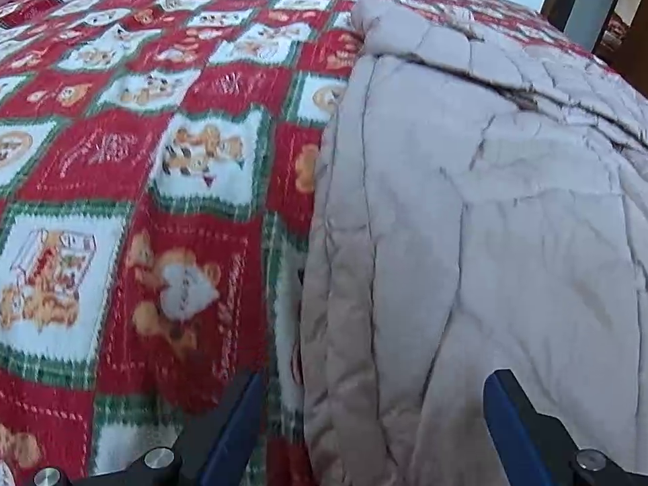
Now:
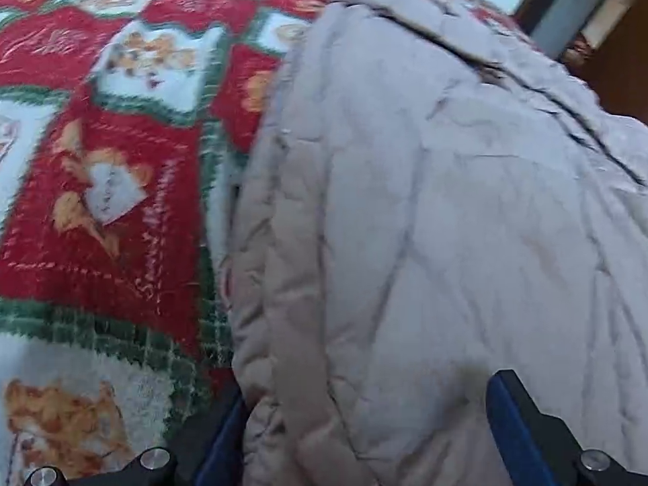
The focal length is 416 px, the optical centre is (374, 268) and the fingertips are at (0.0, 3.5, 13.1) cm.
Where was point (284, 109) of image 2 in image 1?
[328, 201]
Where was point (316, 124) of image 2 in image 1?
[360, 211]
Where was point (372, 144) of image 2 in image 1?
[414, 218]
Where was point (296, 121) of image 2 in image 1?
[341, 212]
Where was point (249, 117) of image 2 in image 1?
[303, 197]
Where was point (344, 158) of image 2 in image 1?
[388, 243]
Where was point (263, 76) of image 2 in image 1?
[309, 152]
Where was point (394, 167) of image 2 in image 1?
[438, 236]
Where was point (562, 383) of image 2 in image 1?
[614, 409]
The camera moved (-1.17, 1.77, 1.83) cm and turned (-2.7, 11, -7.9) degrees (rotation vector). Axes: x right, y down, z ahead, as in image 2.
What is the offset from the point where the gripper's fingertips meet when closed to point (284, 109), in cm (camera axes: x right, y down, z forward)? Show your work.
In image 1: (328, 201)
Lens distortion: too large to triangulate
Depth by eye ~ 15.2 cm
Right of the camera ~ -3.6 cm
Down from the camera ~ -6.2 cm
Offset = (right, down, depth) - fingertips = (-3.6, -6.2, 15.2) - (0.0, 3.5, 13.1) = (-3.6, -9.7, 2.1) cm
Would closing now pinch that exact spot? no
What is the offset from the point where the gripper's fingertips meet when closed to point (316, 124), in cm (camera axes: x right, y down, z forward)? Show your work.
In image 1: (360, 211)
Lens distortion: too large to triangulate
Depth by eye ~ 15.1 cm
Right of the camera ~ -2.2 cm
Down from the camera ~ -5.5 cm
Offset = (right, down, depth) - fingertips = (-2.2, -5.5, 15.1) - (0.0, 3.5, 13.1) = (-2.2, -9.0, 2.0) cm
Would closing now pinch that exact spot? no
